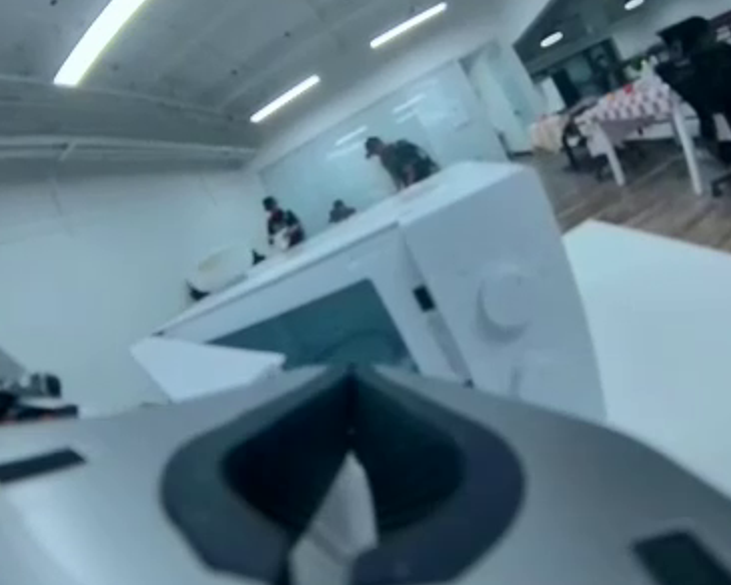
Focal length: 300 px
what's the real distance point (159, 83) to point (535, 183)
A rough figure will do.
Just about 496 cm.
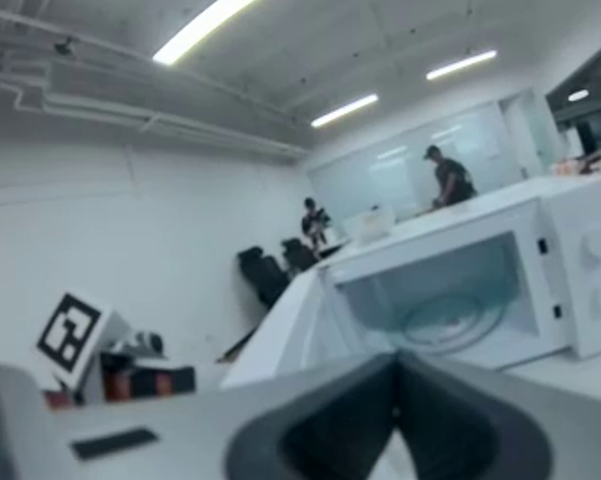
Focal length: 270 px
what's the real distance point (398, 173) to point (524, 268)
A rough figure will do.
Just about 522 cm.
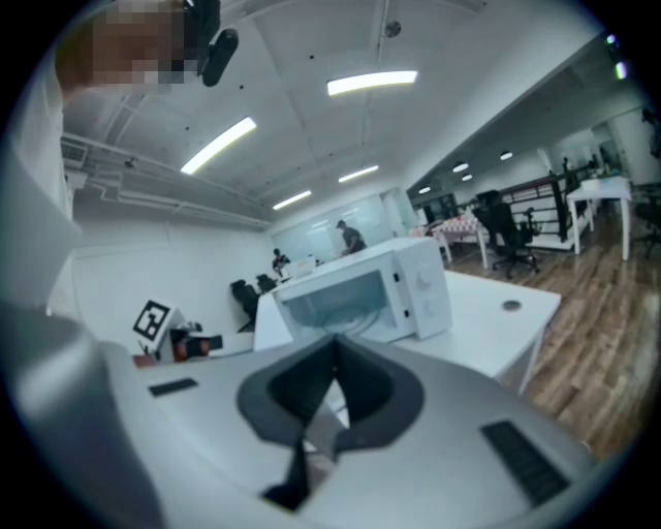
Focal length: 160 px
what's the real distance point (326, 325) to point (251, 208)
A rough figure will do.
Just about 548 cm.
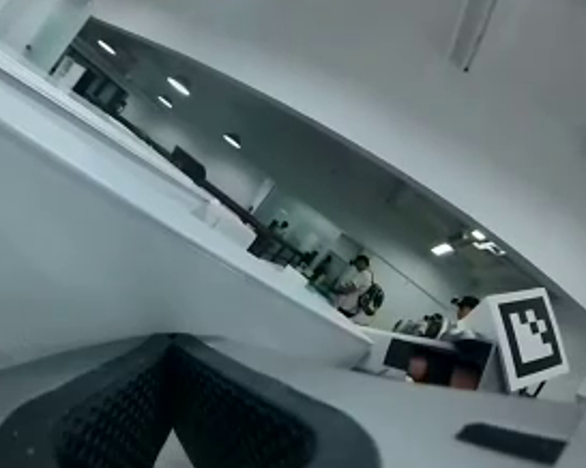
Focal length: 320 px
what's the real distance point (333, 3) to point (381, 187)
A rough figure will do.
Just about 283 cm.
